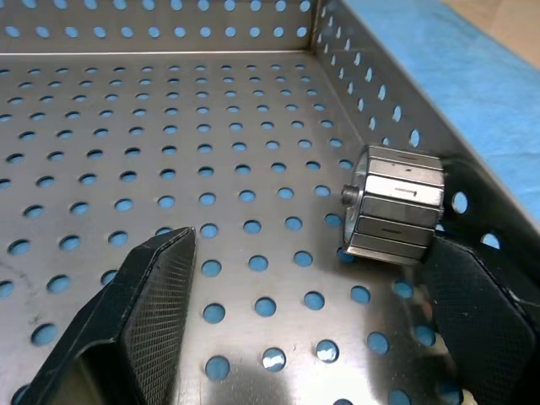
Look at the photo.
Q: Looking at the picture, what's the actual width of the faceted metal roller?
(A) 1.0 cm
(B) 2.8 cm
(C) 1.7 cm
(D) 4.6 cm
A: B
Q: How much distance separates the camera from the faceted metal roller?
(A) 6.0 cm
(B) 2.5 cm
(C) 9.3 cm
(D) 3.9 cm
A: C
